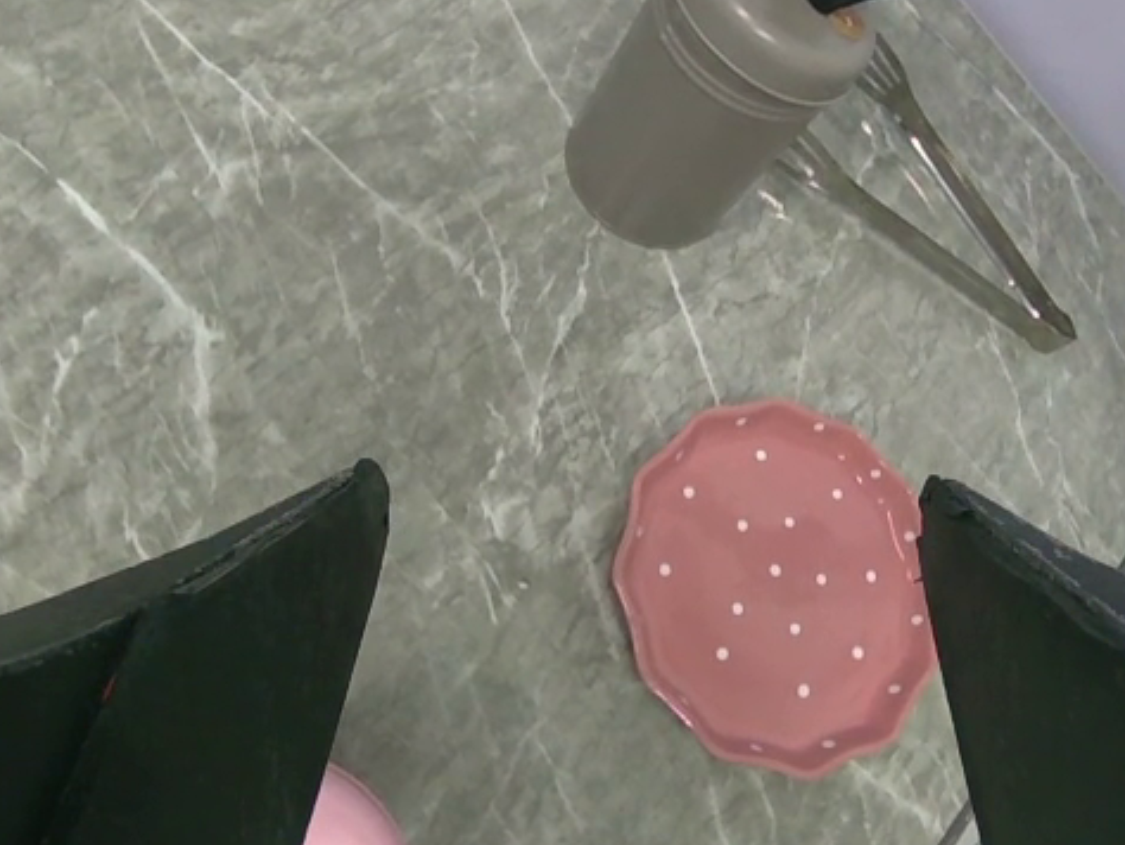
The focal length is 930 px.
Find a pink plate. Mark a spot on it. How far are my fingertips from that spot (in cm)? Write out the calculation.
Where the fingertips would meet: at (650, 494), depth: about 14.9 cm
Pink plate: at (767, 556), depth: about 50.5 cm
Forward = object depth - fingertip depth = 50.5 - 14.9 = 35.6 cm
Right of the fingertips: about 4.9 cm
Down from the fingertips: about 7.6 cm
Straight-line distance = sqrt(forward^2 + right^2 + down^2) = sqrt(35.6^2 + 4.9^2 + 7.6^2) = 36.7 cm
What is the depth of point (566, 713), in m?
0.441
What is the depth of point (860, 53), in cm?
43.0
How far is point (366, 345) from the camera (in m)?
0.461
